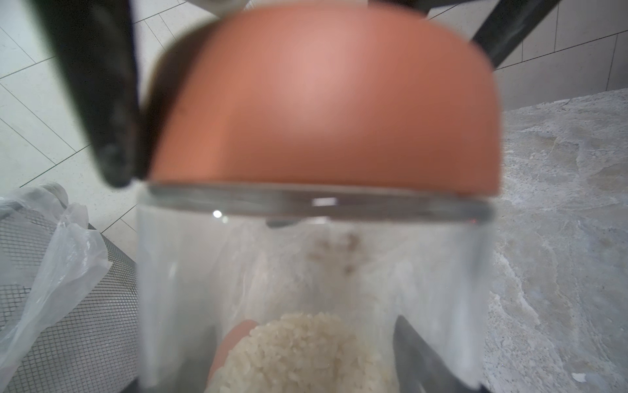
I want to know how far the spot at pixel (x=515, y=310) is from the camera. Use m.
0.191 metres
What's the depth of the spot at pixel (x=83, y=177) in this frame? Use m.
0.436 metres
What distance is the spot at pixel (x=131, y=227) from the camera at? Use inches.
19.3 inches
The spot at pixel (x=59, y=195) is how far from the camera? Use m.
0.209 metres
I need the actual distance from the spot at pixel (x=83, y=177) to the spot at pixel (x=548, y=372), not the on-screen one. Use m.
0.697 metres
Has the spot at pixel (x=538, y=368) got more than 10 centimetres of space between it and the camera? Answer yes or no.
Yes
